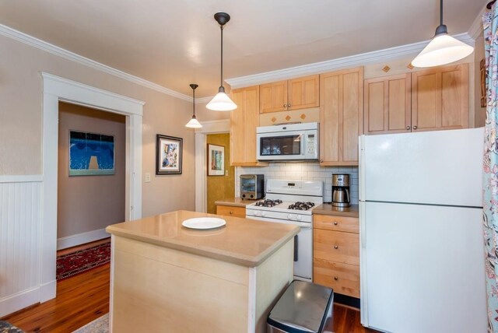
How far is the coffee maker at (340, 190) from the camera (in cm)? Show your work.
Opposite edges: (341, 173), (341, 207)
True size ≈ 37.5 cm
Apparent size = 207 - 173 = 34 px
Focal length ≈ 240 px
Depth = focal length × true size / apparent size = 240 × 37.5 / 34 = 264.7 cm
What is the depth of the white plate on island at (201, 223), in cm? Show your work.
Opposite edges: (181, 224), (226, 222)
True size ≈ 30.9 cm
Apparent size = √((226 - 181)² + (224 - 222)²) = 45 px
Depth = focal length × true size / apparent size = 240 × 30.9 / 45 = 164.8 cm
